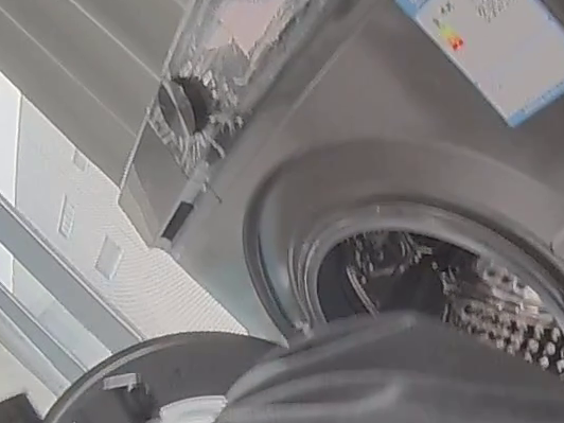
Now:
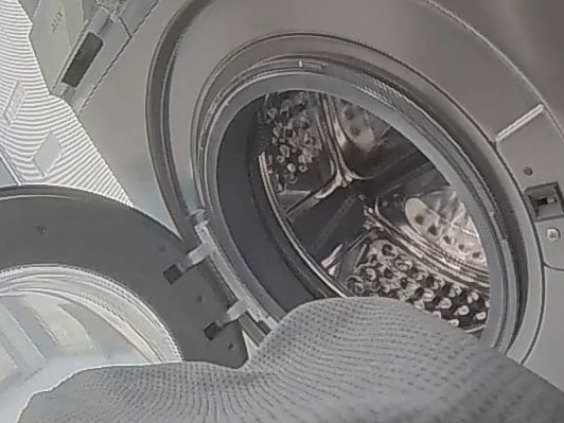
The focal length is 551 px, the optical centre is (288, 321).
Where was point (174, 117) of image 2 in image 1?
[269, 258]
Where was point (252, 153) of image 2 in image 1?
[342, 269]
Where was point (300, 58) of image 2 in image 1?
[375, 206]
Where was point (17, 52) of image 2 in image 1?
[62, 175]
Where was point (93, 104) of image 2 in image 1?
[192, 251]
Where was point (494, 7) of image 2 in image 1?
[529, 153]
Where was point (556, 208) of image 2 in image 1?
out of view
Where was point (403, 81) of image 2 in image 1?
[466, 211]
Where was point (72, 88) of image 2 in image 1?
[171, 241]
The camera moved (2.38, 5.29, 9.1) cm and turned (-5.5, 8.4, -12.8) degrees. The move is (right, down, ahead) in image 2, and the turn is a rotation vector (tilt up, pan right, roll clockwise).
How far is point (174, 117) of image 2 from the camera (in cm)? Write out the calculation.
Same point in image 1: (269, 258)
Lens distortion: too large to triangulate
Estimated depth: about 49.9 cm
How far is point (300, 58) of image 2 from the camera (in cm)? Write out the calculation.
Same point in image 1: (375, 206)
Lens distortion: too large to triangulate
Estimated depth: about 35.9 cm
